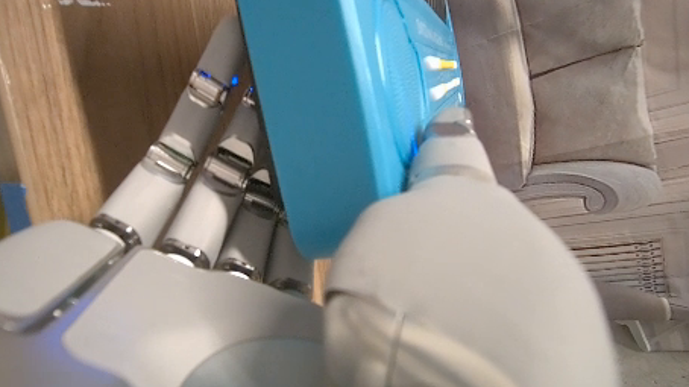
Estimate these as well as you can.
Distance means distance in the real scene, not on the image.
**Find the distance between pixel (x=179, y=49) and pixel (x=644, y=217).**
79.1 centimetres

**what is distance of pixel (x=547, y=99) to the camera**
71.4 centimetres

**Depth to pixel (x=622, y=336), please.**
73.1 centimetres

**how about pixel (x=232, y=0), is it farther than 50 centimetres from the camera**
no

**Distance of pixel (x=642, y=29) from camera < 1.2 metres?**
yes

